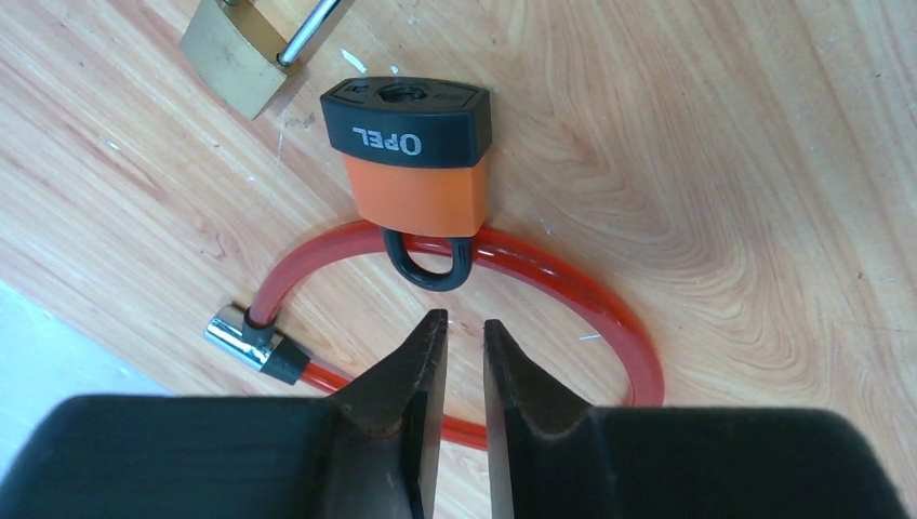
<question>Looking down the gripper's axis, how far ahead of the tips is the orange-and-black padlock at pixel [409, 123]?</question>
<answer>approximately 0.021m</answer>
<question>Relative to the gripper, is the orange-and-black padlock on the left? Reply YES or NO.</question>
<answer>YES</answer>
